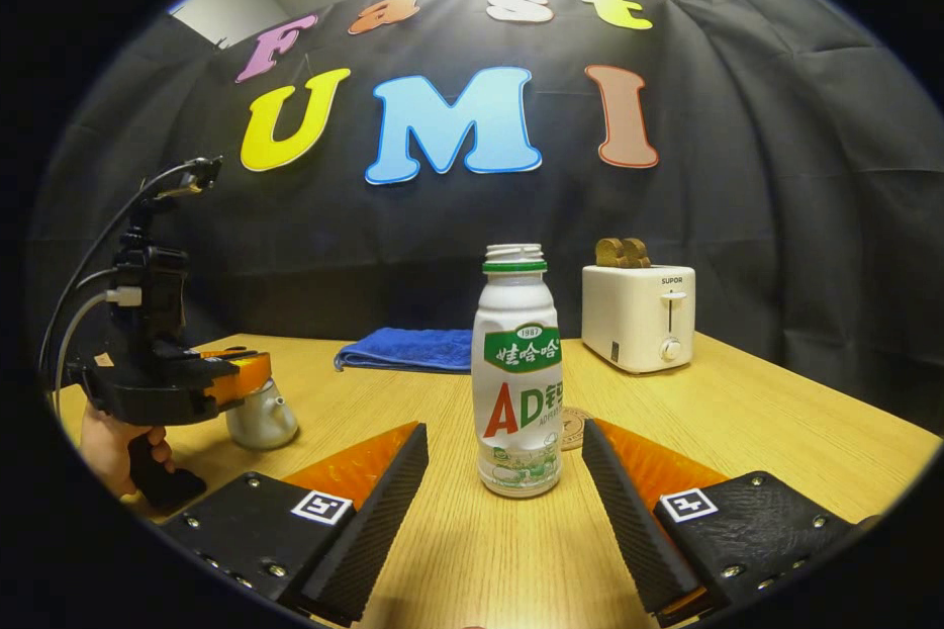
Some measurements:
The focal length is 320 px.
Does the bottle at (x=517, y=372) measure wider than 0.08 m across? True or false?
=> False
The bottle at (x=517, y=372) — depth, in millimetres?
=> Approx. 180 mm
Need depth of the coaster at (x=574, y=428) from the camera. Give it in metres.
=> Approx. 0.298 m
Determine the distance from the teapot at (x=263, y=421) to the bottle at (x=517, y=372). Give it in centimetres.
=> Approx. 25.8 cm
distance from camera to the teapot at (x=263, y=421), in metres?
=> Approx. 0.219 m
